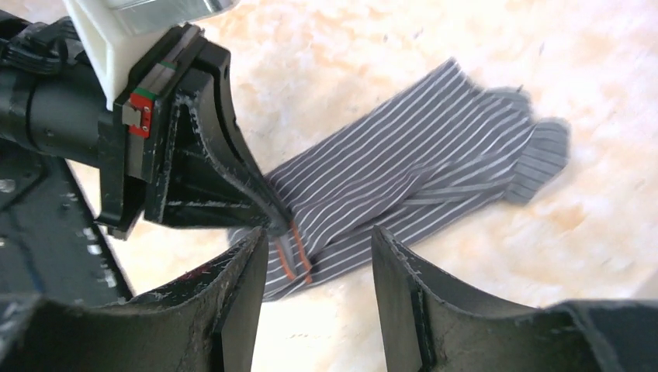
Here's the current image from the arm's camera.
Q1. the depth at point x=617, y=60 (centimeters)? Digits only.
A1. 22.9

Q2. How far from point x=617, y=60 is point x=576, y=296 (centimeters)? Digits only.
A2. 16.4

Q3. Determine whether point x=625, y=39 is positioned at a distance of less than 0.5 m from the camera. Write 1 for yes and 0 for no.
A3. 1

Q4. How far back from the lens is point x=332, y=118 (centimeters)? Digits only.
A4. 26.8

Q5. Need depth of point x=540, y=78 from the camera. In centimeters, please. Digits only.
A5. 23.8

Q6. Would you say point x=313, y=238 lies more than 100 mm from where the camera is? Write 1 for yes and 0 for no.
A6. 1

